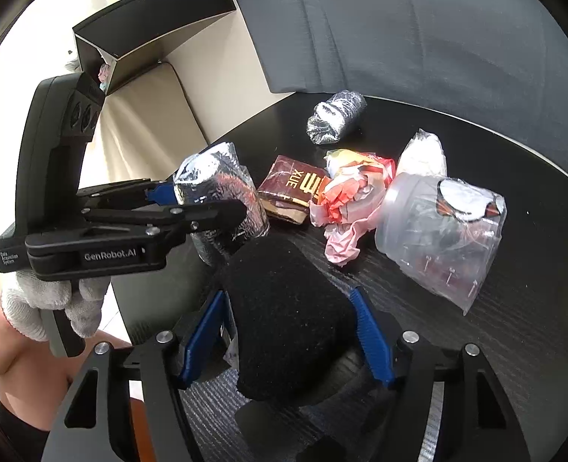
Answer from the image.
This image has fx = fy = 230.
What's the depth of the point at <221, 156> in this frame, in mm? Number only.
145
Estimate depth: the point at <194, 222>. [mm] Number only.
122
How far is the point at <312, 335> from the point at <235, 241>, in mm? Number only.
98
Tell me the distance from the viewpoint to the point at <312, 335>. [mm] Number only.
86
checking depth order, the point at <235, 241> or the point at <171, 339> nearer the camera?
point at <171, 339>
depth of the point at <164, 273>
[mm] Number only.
205
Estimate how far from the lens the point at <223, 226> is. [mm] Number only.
143
